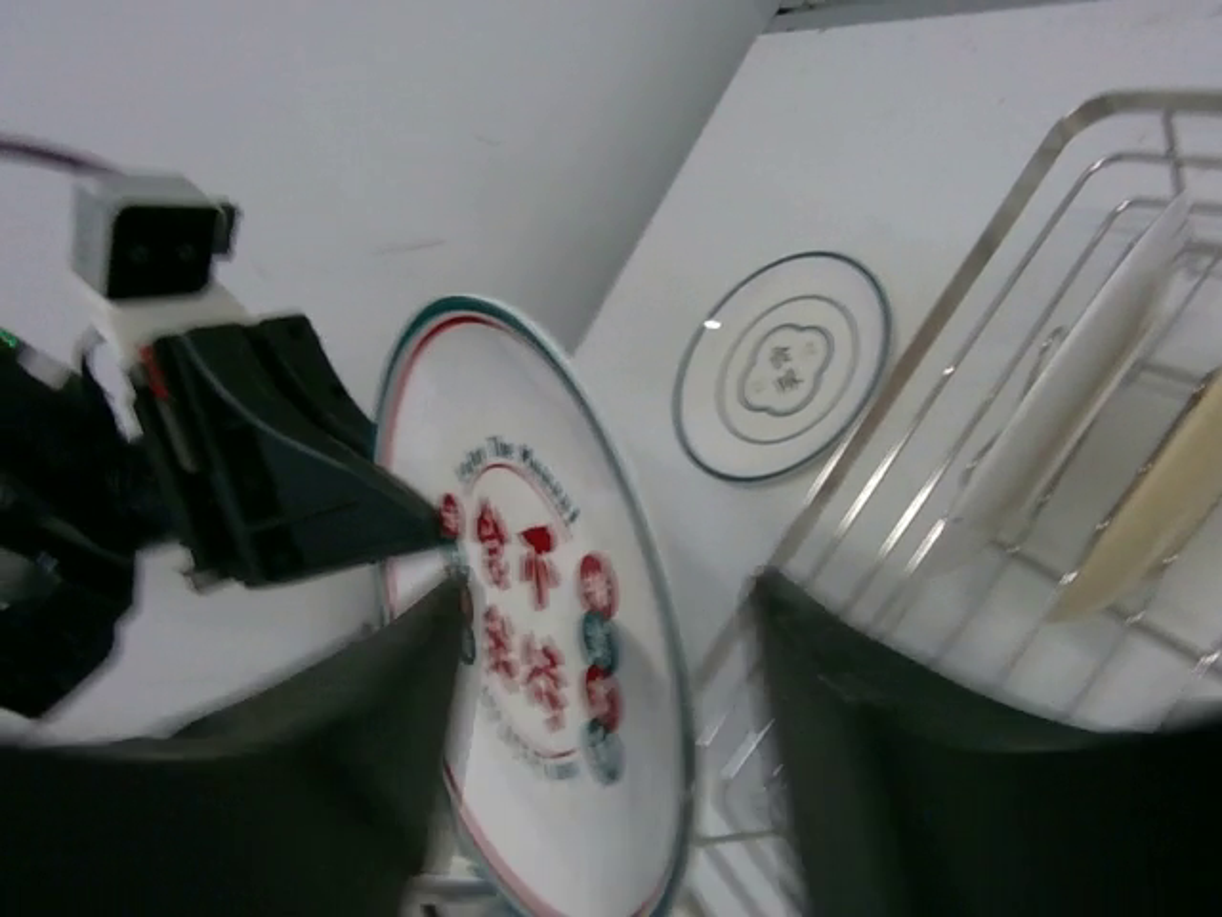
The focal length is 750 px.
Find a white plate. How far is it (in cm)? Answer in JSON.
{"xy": [783, 363], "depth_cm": 54.0}
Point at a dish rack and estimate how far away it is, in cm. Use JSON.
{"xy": [1138, 663], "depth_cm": 32.9}
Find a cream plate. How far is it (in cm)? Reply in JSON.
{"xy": [1131, 310], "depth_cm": 24.2}
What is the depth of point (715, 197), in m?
0.68
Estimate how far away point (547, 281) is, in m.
0.81
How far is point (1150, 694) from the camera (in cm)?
32.2
